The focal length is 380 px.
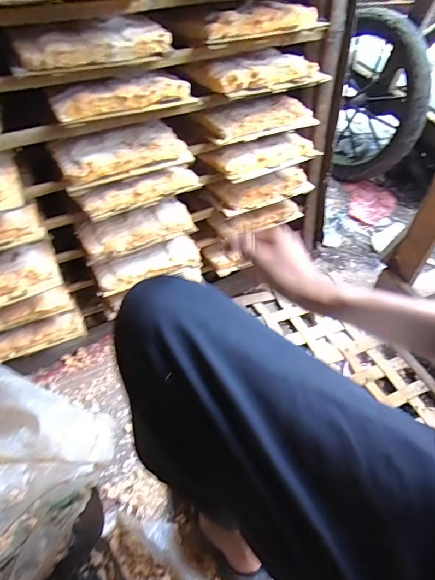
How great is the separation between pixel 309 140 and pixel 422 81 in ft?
2.163

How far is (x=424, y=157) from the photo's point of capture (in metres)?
1.367

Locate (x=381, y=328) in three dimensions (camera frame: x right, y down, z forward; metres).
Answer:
(0.160, 0.038, 0.376)

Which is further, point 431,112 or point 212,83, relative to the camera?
point 431,112

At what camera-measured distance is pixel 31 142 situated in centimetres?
57.8

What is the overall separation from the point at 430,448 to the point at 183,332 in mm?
215

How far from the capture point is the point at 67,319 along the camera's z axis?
75.8 centimetres

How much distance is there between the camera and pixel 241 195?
815mm

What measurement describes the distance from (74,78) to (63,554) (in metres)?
0.681

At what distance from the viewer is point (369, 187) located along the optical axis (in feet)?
4.598

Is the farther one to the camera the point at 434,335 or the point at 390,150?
the point at 390,150

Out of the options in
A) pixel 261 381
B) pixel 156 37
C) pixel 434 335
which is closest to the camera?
pixel 261 381

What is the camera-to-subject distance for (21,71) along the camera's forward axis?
50.1cm

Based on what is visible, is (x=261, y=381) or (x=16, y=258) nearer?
(x=261, y=381)

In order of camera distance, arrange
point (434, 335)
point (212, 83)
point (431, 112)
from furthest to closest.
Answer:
point (431, 112) > point (212, 83) > point (434, 335)

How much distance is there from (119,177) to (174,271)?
0.762 ft

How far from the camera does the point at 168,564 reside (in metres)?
0.594

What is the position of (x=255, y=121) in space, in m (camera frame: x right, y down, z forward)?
(0.071, -0.316, 0.720)

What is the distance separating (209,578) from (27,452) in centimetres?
35.5

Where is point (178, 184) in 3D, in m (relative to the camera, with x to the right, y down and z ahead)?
(-0.071, -0.194, 0.703)

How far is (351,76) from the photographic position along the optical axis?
137.5 cm

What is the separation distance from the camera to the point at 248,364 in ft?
0.989

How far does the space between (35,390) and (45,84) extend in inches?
20.24
